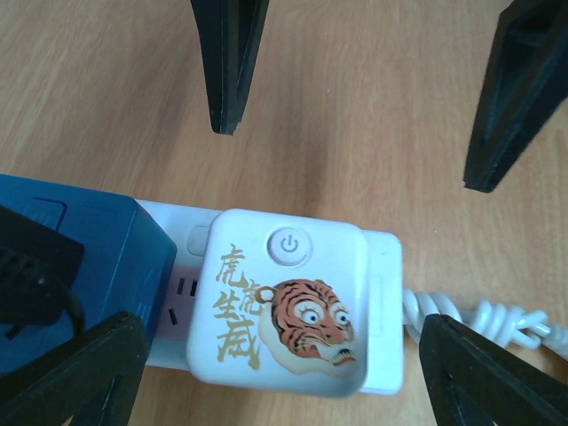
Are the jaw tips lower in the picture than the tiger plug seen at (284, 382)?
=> No
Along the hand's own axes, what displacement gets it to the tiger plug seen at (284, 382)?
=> Right: 0.0cm, down: 1.6cm and back: 0.3cm
